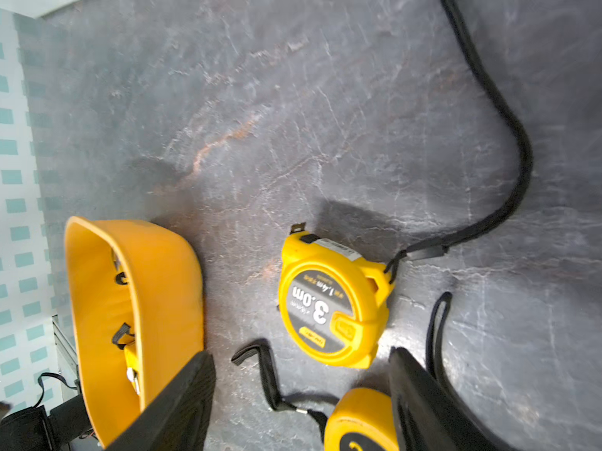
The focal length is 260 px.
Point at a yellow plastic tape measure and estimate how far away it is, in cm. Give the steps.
Location: (336, 288)
Edge pixels: (281, 276), (384, 329)
Apparent span = sqrt((384 - 281)^2 + (329 - 276)^2) = 116 px
True span: about 6.0 cm
Depth = focal length * true span / apparent span = 260 * 6.0 / 116 = 13.4 cm
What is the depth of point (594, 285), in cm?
9.9
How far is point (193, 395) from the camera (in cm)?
8.2
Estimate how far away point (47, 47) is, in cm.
42.4
